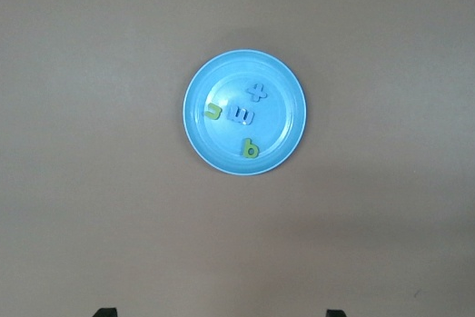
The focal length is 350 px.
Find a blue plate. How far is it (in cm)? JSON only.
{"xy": [243, 111], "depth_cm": 58.7}
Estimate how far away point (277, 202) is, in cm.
62.7
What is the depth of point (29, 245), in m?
0.648
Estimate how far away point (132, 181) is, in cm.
62.1
